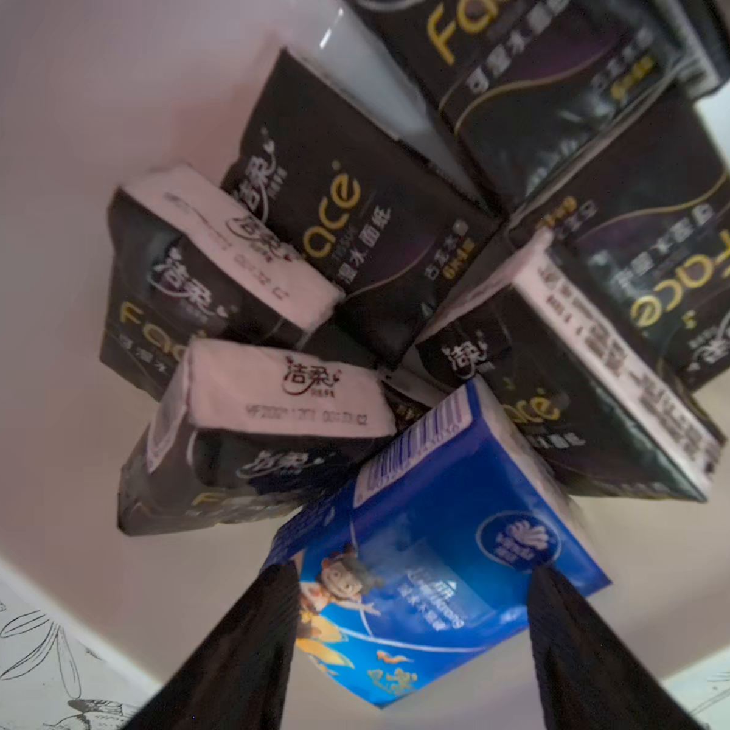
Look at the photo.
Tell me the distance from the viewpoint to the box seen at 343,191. 9.6 centimetres
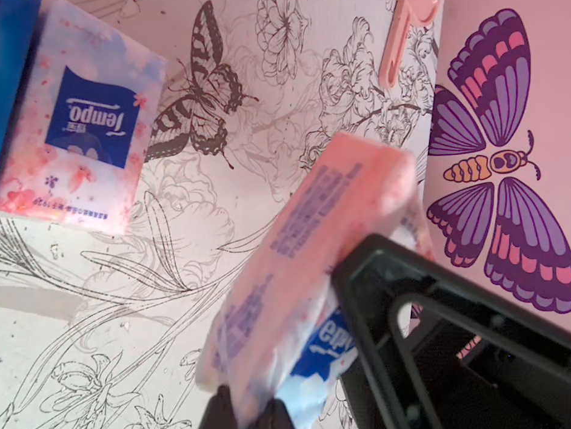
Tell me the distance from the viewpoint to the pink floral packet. 14.6 centimetres
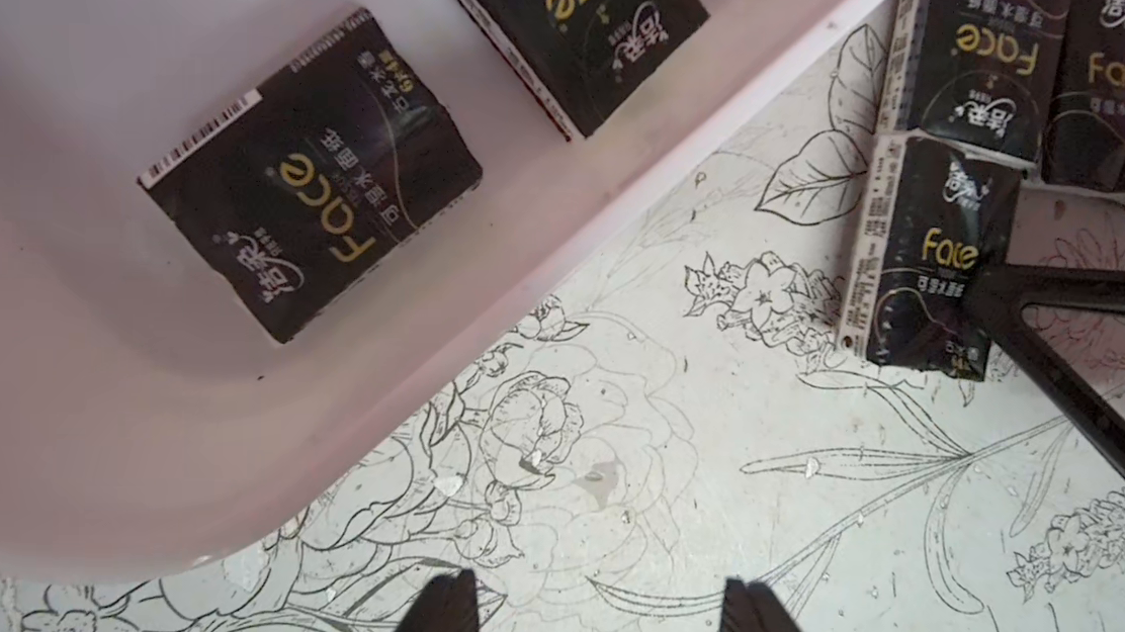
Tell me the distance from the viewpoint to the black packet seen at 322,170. 15.8 centimetres
